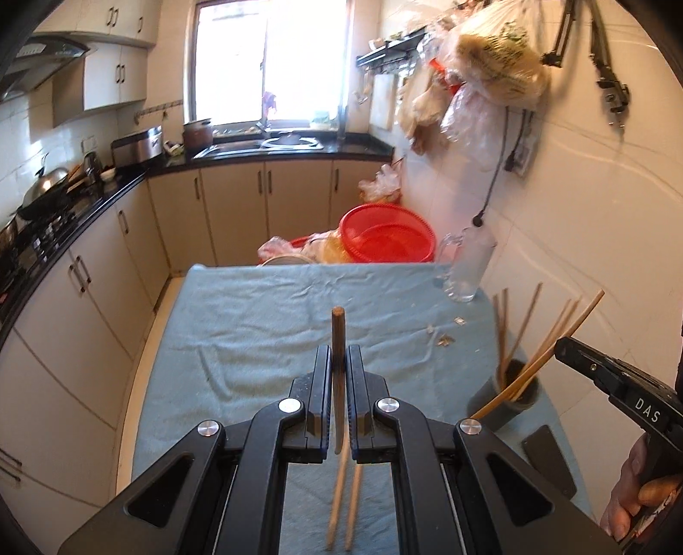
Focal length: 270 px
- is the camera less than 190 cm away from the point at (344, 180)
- yes
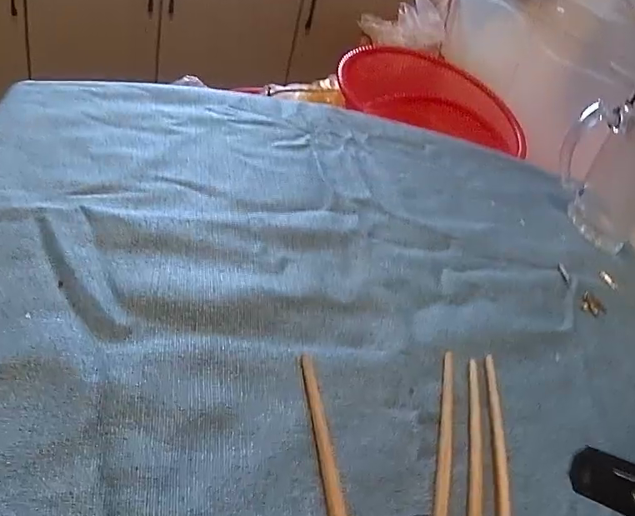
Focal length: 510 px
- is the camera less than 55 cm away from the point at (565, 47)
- no
